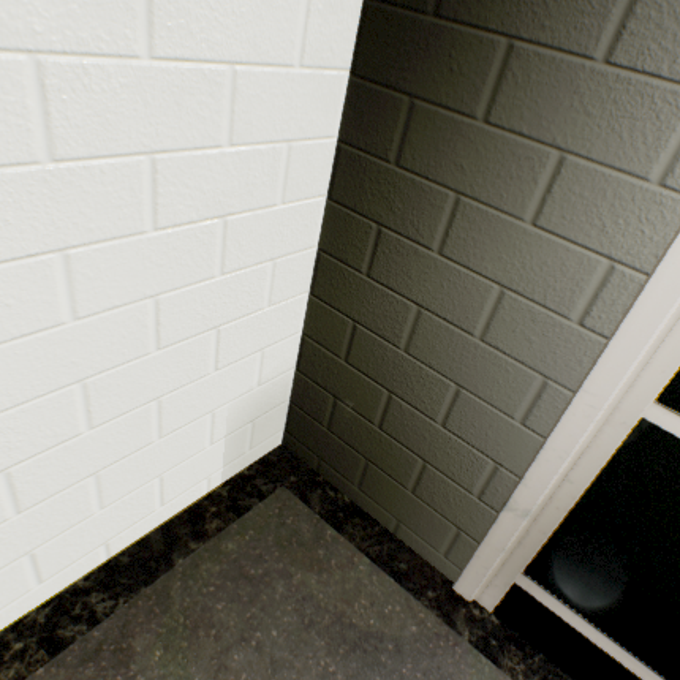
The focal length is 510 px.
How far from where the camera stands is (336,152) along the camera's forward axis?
4.90ft

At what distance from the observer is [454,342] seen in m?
1.44

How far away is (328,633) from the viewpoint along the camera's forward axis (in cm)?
154

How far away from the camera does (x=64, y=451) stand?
1.25 meters

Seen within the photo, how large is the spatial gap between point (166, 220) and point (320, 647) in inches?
51.3

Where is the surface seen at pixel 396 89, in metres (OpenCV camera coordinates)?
(0.14, -0.63, 1.31)

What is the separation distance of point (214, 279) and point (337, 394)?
675mm

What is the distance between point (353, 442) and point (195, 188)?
1.07m

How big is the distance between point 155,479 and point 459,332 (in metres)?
1.05

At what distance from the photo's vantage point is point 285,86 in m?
1.24

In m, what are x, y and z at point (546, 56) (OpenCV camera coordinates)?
(0.43, -0.58, 1.08)

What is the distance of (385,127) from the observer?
137 cm

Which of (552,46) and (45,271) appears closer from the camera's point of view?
(45,271)

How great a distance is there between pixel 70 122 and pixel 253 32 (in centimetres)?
44

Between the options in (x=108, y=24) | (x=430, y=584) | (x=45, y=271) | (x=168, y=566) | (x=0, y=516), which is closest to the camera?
(x=108, y=24)

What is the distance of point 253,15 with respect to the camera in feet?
3.55

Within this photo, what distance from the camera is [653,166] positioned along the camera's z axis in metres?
1.02

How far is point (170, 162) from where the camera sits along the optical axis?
1094mm

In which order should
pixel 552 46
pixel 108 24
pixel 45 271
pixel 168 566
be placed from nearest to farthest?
pixel 108 24 < pixel 45 271 < pixel 552 46 < pixel 168 566

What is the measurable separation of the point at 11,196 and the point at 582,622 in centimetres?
201

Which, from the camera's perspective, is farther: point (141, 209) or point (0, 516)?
point (0, 516)

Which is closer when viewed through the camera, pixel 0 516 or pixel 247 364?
pixel 0 516

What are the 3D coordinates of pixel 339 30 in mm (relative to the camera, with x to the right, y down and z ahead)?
(-1, -749, 1285)
